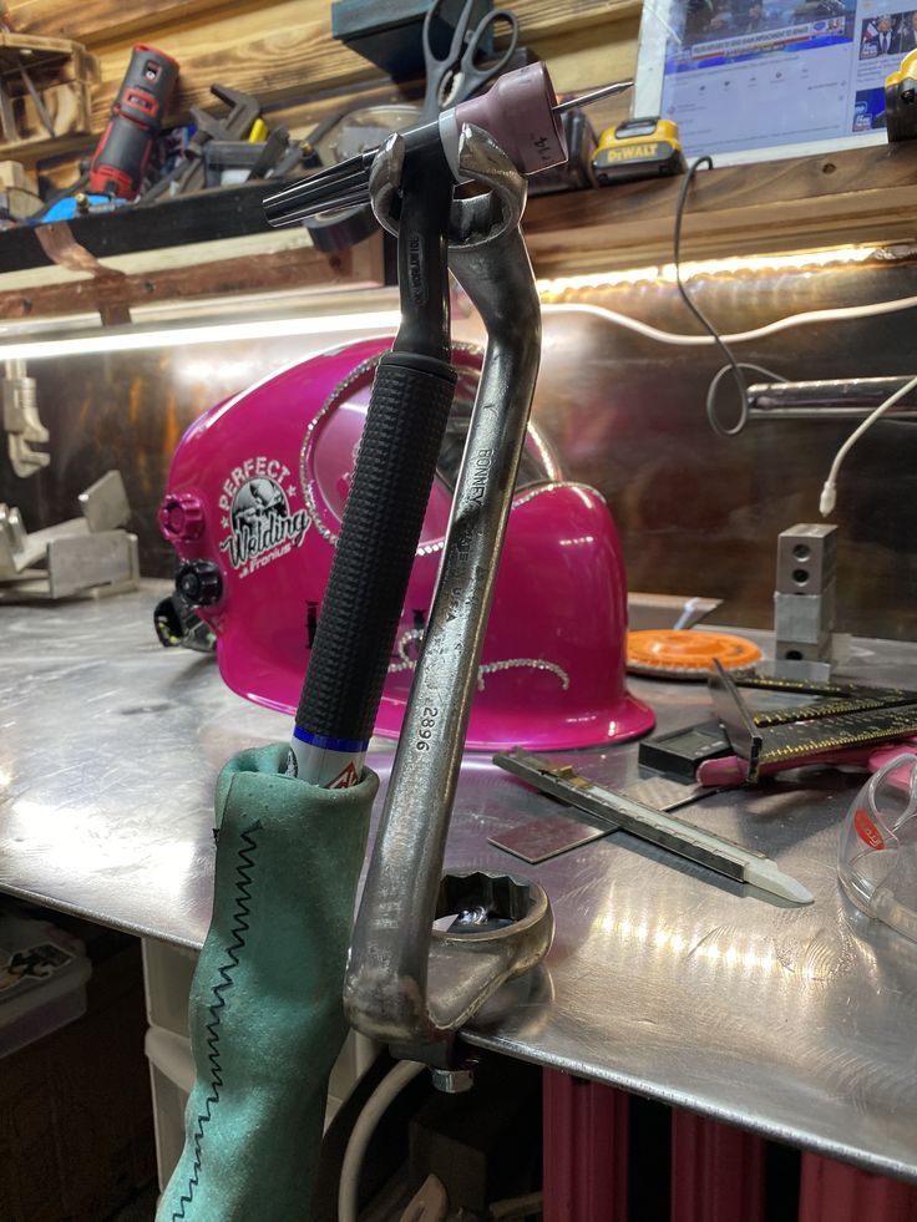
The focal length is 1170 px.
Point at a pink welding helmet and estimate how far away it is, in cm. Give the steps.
Location: (294, 525)
Edges: (175, 457), (649, 711)
Size in the image = √((649 - 175)² + (711 - 457)²) = 538 px
Physical size ≈ 33.6 cm
Distance = focal length · physical size / size in the image = 1170 · 33.6 / 538 = 73.1 cm
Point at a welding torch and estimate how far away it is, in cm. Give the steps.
Location: (399, 407)
Edges: (324, 786), (498, 79)
Size in the image = √((498 - 324)² + (786 - 79)²) = 728 px
Physical size ≈ 22.8 cm
Distance = focal length · physical size / size in the image = 1170 · 22.8 / 728 = 36.6 cm
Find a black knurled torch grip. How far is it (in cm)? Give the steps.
Location: (375, 546)
Edges: (330, 736), (420, 355)
Size in the image = √((420 - 330)² + (736 - 355)²) = 391 px
Physical size ≈ 12.2 cm
Distance = focal length · physical size / size in the image = 1170 · 12.2 / 391 = 36.5 cm
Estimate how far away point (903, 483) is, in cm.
93.6
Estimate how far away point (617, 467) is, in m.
1.067
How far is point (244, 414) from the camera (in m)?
0.783
